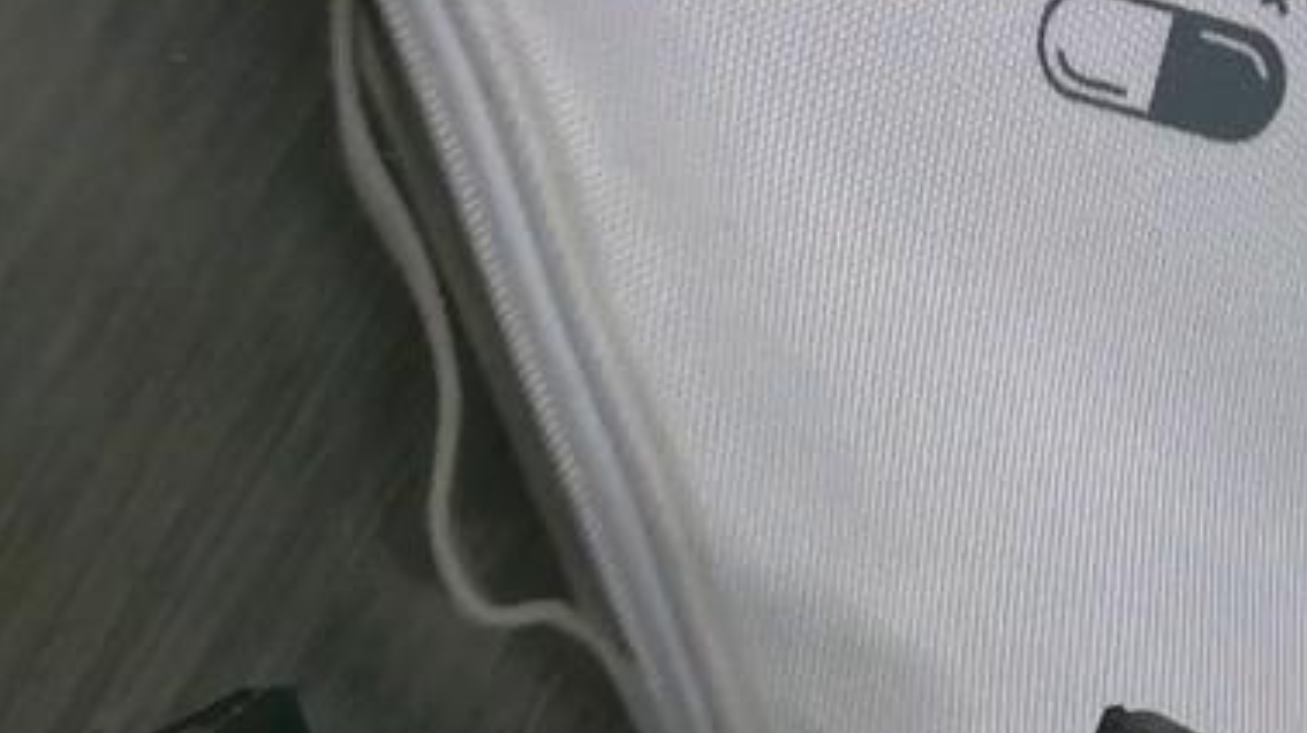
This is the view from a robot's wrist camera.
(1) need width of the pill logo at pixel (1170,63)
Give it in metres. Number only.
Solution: 0.018
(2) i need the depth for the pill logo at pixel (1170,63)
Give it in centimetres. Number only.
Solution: 19.5
